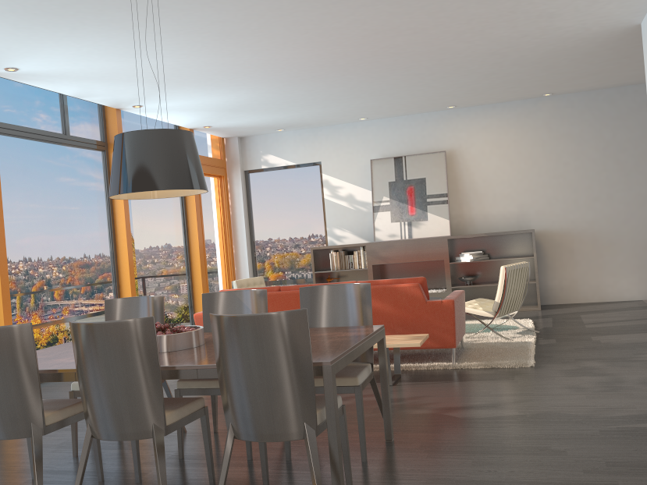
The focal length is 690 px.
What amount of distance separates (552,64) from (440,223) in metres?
3.11

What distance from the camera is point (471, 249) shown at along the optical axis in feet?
35.1

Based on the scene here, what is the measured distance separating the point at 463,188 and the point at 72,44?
260 inches

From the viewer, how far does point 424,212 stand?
10.8 metres

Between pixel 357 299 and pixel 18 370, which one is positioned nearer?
pixel 18 370

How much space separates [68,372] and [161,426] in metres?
0.61

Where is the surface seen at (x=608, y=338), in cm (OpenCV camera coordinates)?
(296, 99, 722)

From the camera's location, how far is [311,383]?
10.1 ft

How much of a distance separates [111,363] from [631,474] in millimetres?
2551

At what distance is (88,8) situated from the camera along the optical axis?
5.19m

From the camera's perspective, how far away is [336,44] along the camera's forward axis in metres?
6.73

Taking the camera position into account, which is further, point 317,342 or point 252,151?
point 252,151

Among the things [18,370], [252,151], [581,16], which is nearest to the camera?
[18,370]

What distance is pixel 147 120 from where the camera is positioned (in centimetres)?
987

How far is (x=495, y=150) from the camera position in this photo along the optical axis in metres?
10.7

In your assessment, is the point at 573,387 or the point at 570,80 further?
the point at 570,80

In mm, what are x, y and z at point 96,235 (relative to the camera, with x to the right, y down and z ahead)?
(-2792, -91, 8490)

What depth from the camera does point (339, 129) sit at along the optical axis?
37.5ft

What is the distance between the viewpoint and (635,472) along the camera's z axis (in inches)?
133

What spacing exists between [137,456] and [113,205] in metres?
5.50

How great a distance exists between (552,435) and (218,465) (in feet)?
6.45

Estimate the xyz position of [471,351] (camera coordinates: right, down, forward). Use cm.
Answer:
(147, 109, 692)

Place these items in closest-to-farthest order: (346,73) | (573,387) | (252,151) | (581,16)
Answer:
(573,387), (581,16), (346,73), (252,151)
